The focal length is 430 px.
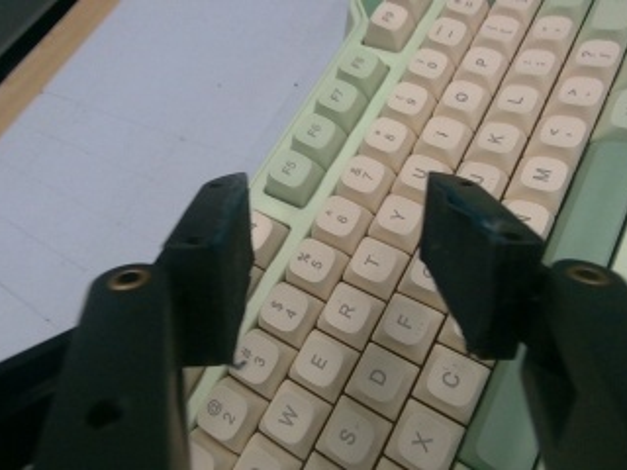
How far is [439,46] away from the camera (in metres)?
0.176

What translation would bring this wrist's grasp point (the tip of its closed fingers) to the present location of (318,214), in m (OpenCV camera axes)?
(-0.004, -0.003, 0.047)

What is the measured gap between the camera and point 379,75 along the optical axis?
0.590ft

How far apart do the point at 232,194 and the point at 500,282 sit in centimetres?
6.0

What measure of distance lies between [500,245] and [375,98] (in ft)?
0.390

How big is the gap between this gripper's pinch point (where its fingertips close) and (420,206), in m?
0.053

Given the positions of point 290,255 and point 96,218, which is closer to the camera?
point 290,255

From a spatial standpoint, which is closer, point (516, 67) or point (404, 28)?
point (516, 67)

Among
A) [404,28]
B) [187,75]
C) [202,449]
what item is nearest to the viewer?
[202,449]

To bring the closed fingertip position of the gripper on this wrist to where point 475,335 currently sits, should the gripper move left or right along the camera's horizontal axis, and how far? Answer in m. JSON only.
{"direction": "right", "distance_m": 0.027}

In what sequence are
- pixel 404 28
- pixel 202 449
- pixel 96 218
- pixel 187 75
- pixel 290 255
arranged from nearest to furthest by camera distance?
pixel 202 449 → pixel 290 255 → pixel 404 28 → pixel 96 218 → pixel 187 75

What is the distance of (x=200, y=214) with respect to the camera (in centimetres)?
9.1

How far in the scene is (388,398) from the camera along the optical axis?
12.4 cm

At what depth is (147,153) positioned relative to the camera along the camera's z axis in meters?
0.251

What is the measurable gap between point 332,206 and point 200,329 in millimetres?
82

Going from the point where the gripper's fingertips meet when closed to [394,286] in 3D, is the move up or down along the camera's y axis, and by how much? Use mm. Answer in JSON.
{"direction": "down", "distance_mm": 22}

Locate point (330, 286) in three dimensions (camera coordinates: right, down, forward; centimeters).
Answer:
(0.6, 1.8, 14.6)

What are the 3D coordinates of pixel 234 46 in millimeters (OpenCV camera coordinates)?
(-51, -121, 272)

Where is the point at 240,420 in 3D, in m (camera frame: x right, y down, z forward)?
(-0.023, 0.057, 0.132)

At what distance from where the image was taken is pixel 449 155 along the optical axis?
0.157m

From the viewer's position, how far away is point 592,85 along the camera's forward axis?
0.151 meters

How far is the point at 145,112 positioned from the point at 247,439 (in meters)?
0.214

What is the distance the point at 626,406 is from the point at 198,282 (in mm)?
68

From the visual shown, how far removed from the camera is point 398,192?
155 mm

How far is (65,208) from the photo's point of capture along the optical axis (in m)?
0.250

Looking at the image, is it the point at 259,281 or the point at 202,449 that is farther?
the point at 259,281

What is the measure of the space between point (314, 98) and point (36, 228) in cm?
18.6
